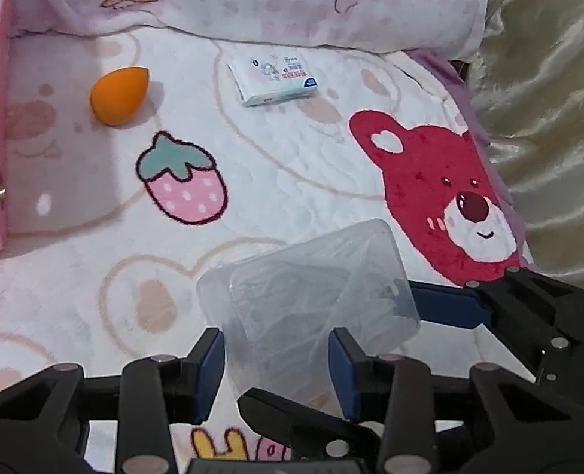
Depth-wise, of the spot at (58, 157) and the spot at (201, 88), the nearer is the spot at (58, 157).
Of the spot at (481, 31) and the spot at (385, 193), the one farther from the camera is the spot at (481, 31).
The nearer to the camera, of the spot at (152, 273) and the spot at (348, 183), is the spot at (152, 273).
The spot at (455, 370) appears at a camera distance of 36 centimeters.
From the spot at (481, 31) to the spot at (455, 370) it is 47 centimeters.
